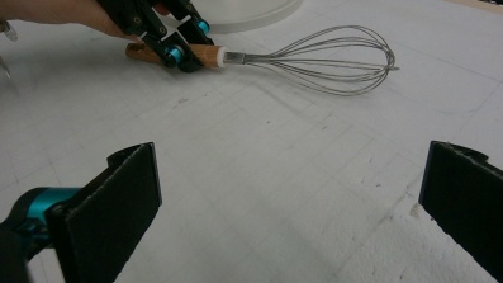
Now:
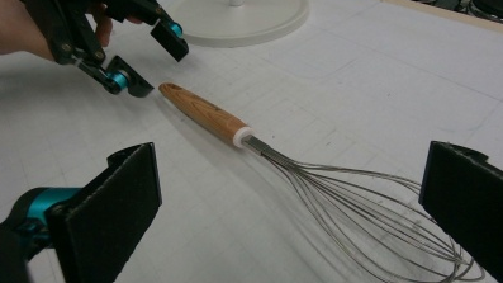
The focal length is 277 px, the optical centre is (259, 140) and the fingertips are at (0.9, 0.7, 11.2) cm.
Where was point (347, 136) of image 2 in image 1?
[344, 120]
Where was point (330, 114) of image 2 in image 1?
[326, 99]
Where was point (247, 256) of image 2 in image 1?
[241, 243]
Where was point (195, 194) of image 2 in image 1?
[188, 181]
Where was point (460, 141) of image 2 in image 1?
[459, 123]
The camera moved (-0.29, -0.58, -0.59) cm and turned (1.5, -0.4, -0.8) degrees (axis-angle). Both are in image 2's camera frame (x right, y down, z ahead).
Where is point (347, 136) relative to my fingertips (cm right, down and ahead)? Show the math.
In image 1: (344, 120)
Lens distortion: small
Without the rotation = (344, 120) rotated by (-1.5, 0.4, 0.8) degrees = (346, 128)
Disparity in y = 128 − 136 = -8 px, too small to triangulate
Depth ≈ 22.1 cm
Right of the camera = (x − centre x) × depth ÷ focal length = (347 − 259) × 22.1 ÷ 277 = 7.0 cm
Down from the camera = (y − centre y) × depth ÷ focal length = (136 − 140) × 22.1 ÷ 277 = -0.3 cm
From the fingertips = (right, down, depth) − fingertips = (7.0, -0.3, 22.1) − (0.9, 0.7, 11.2) = (6.1, -1.0, 10.9) cm
Between the fingers? no
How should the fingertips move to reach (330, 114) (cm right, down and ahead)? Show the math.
In image 1: (326, 99)
Lens distortion: small
Without the rotation = (326, 99) rotated by (-1.5, 0.4, 0.8) degrees = (328, 107)
Disparity in y = 107 − 114 = -7 px, too small to triangulate
Depth ≈ 24.0 cm
Right of the camera = (x − centre x) × depth ÷ focal length = (330 − 259) × 24.0 ÷ 277 = 6.2 cm
Down from the camera = (y − centre y) × depth ÷ focal length = (114 − 140) × 24.0 ÷ 277 = -2.3 cm
From the fingertips = (right, down, depth) − fingertips = (6.2, -2.3, 24.0) − (0.9, 0.7, 11.2) = (5.3, -3.0, 12.8) cm
Between the fingers? no
